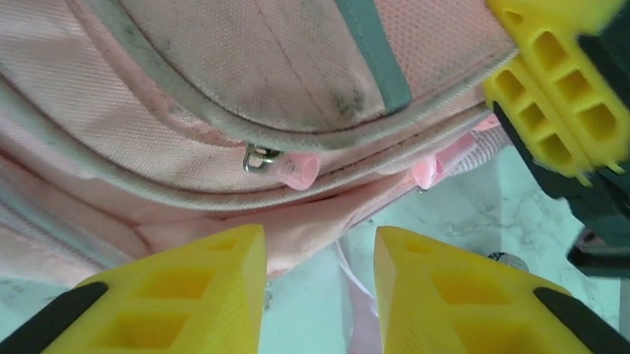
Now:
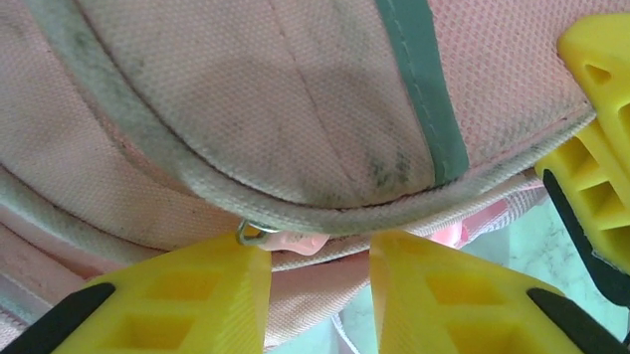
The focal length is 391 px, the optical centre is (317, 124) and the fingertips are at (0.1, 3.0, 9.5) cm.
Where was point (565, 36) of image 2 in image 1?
out of view
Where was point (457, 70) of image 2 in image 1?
[400, 26]
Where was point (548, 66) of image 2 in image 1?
[477, 15]
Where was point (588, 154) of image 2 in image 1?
[518, 82]
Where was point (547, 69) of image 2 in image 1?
[476, 17]
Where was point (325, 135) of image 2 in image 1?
[298, 82]
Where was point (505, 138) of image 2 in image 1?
[441, 75]
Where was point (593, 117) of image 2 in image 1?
[516, 52]
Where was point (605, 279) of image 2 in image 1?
[545, 180]
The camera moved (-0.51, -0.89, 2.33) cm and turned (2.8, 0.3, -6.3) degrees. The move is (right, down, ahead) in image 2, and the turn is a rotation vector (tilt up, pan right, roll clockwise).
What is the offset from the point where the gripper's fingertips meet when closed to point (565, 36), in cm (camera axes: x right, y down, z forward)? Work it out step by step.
Same point in image 1: out of view, so can't triangulate
Depth by eye ≈ 9.3 cm
Right of the camera = (x - centre x) * depth / focal length = (565 - 317) * 9.3 / 391 = 5.9 cm
Down from the camera = (y - centre y) * depth / focal length = (36 - 124) * 9.3 / 391 = -2.1 cm
Offset = (right, down, depth) - fingertips = (5.9, -2.1, 9.3) - (0.1, 3.0, 9.5) = (5.8, -5.1, -0.2) cm
Between the fingers? no
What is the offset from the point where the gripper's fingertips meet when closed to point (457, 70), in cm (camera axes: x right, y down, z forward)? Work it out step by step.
Same point in image 1: (400, 26)
Lens distortion: small
Corrected for the turn = (400, 26) rotated by (-2.8, -0.3, 6.3) degrees = (406, 56)
Disparity in x = 406 - 457 = -51 px
Pixels from centre = 406 - 317 = 89 px
Depth = (focal length * move right - pixels from centre * move ahead) / disparity = (391 * (-0.51) - 89 * 2.33) / (-51) = (-199.41 - 207.37) / (-51) = -406.78 / (-51) = 8.0 cm
Right of the camera = (x - centre x) * depth / focal length = (457 - 317) * 8.0 / 391 = 2.9 cm
Down from the camera = (y - centre y) * depth / focal length = (70 - 124) * 8.0 / 391 = -1.1 cm
Offset = (right, down, depth) - fingertips = (2.9, -1.1, 8.0) - (0.1, 3.0, 9.5) = (2.8, -4.1, -1.5) cm
Between the fingers? no
